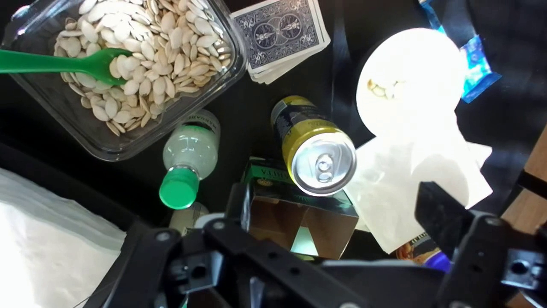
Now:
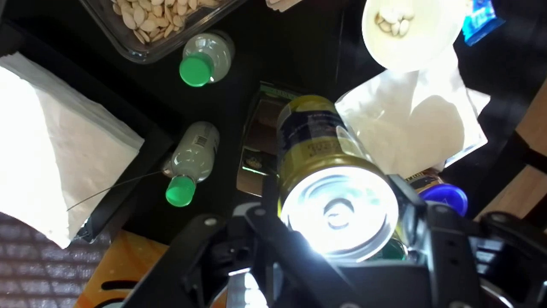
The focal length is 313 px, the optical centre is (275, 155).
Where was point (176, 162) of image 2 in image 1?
hidden
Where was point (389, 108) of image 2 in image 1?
[389, 169]
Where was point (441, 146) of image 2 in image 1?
hidden
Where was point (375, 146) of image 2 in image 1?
[377, 208]
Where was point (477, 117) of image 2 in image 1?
[479, 169]
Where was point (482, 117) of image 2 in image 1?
[484, 169]
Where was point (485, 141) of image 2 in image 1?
[490, 191]
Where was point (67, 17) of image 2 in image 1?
[30, 109]
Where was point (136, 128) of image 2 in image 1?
[116, 221]
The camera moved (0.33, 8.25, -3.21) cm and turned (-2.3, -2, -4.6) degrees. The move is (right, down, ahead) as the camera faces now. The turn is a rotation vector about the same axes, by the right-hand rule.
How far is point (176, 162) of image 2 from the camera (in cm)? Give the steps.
In image 1: hidden, so can't triangulate
Estimated depth: about 35.4 cm
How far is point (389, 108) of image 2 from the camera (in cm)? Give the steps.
In image 1: (389, 169)
Lens distortion: small
With the camera's turn undone = (389, 169) rotated by (2.3, 2, 4.6) degrees = (400, 166)
Parallax in y = 166 - 108 = 58 px
Pixels from centre = 166 - 155 = 11 px
Depth = (focal length * move down - pixels from centre * move ahead) / parallax = (313 * 8.25 - 11 * (-3.21)) / 58 = (2582.25 - (-35.31)) / 58 = 2617.56 / 58 = 45.1 cm
